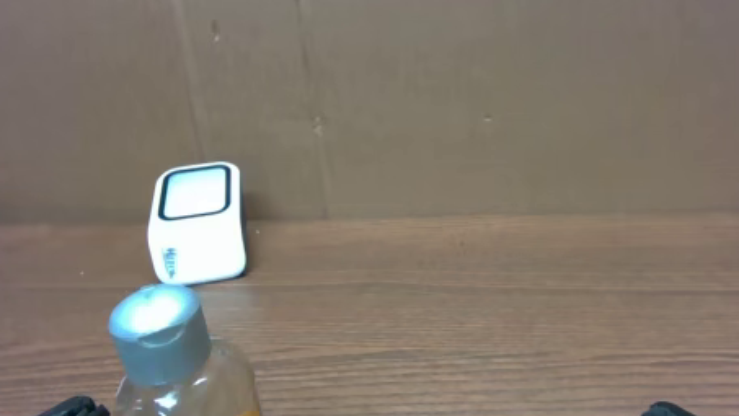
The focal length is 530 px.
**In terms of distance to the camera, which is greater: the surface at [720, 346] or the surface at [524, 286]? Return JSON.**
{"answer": "surface at [524, 286]"}

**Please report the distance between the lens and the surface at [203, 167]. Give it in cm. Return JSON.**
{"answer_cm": 59.2}

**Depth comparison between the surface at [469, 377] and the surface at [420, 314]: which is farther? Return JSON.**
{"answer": "surface at [420, 314]"}

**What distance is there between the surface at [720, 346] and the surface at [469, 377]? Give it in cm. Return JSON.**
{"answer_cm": 18.7}

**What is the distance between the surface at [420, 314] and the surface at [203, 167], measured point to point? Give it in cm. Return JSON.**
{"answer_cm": 30.0}

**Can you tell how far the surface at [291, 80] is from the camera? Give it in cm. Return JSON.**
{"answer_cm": 60.6}

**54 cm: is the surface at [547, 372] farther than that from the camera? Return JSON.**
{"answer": false}

